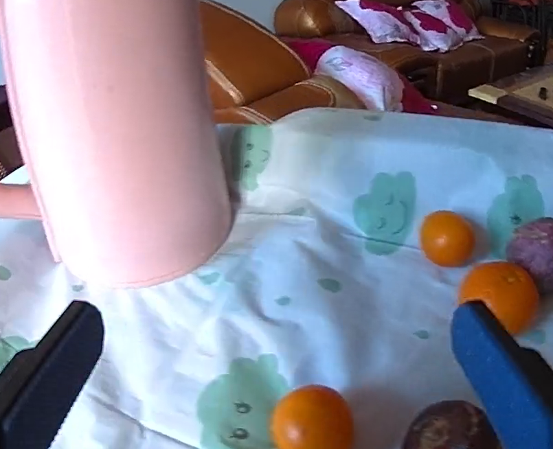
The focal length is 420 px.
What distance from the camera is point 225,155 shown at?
0.34 metres

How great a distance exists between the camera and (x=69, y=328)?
3.55 inches

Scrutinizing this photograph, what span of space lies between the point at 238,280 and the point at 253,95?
0.84 m

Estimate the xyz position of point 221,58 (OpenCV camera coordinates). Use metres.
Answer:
(-0.144, -0.432, 1.028)

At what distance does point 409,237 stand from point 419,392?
125mm

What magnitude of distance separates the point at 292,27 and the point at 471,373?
2.50 metres

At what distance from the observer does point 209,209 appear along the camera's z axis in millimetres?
281

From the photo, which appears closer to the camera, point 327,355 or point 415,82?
point 327,355

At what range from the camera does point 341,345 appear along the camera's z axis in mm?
209

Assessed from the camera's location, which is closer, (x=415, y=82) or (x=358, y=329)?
(x=358, y=329)

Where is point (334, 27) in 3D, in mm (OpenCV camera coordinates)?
(332, -1114, 2192)

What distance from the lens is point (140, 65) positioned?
20.3 centimetres

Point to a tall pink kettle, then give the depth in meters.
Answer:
(110,114), 0.206 meters

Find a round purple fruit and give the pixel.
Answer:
[543,255]

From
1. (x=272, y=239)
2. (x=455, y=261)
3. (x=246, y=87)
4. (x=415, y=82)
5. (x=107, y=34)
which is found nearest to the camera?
(x=107, y=34)

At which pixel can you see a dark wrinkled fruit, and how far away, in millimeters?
(450,441), 135 millimeters

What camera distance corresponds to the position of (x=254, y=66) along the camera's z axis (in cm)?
104.6

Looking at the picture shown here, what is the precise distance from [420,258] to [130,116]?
200 mm

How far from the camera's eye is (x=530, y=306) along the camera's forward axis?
0.19m

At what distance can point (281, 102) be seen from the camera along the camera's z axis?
100.3 centimetres
